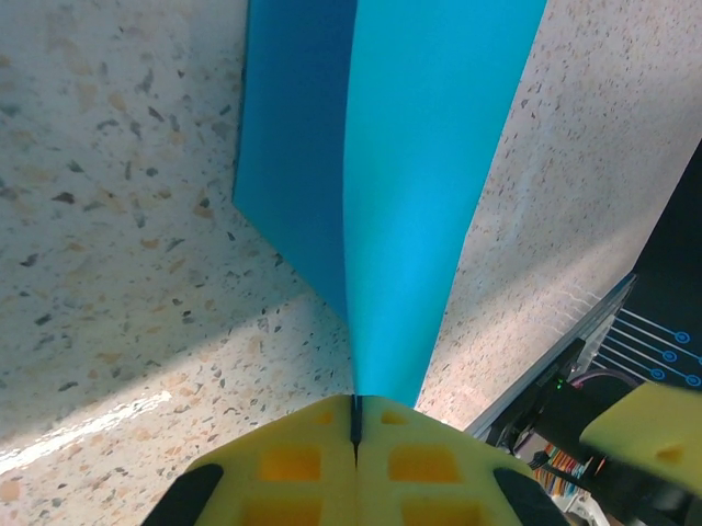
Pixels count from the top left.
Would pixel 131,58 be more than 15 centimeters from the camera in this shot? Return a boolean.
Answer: false
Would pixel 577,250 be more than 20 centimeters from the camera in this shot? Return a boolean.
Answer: true
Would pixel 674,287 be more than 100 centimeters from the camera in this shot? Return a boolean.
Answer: false
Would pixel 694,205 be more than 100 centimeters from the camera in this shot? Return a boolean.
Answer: false
